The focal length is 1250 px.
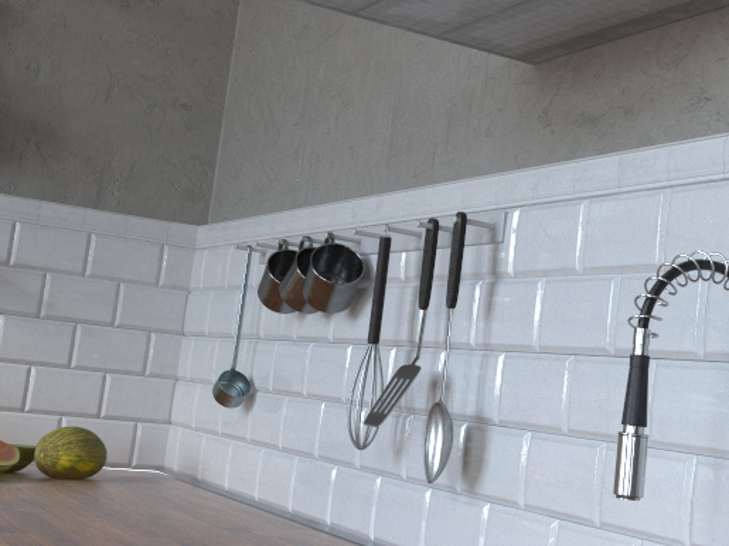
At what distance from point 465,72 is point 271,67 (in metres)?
1.06

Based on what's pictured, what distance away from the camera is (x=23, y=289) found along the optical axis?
3.30 m

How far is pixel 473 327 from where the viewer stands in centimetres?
212

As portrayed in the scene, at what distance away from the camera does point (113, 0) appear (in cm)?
346

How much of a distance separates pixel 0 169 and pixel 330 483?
4.47 ft

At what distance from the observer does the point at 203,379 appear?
3.29m

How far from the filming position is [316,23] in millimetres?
3080

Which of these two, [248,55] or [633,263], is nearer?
[633,263]

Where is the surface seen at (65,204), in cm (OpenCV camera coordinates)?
(-78, -18, 340)

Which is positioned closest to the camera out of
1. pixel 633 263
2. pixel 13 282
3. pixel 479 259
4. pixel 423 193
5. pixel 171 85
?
pixel 633 263

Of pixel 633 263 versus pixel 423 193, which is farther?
pixel 423 193

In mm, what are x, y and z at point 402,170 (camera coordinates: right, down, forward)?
(78, -208, 2539)

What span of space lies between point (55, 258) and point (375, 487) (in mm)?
1347

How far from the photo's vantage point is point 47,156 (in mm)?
3376

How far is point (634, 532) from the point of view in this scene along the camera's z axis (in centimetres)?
168

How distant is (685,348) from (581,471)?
0.27 meters

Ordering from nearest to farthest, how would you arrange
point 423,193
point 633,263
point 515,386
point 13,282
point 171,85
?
point 633,263 < point 515,386 < point 423,193 < point 13,282 < point 171,85

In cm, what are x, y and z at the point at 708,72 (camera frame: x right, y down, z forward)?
(49, -28, 172)

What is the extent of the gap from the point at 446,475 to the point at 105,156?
169cm

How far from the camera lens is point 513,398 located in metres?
1.98

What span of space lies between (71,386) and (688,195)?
210cm

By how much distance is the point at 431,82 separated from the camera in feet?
8.15

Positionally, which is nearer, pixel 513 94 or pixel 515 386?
pixel 515 386
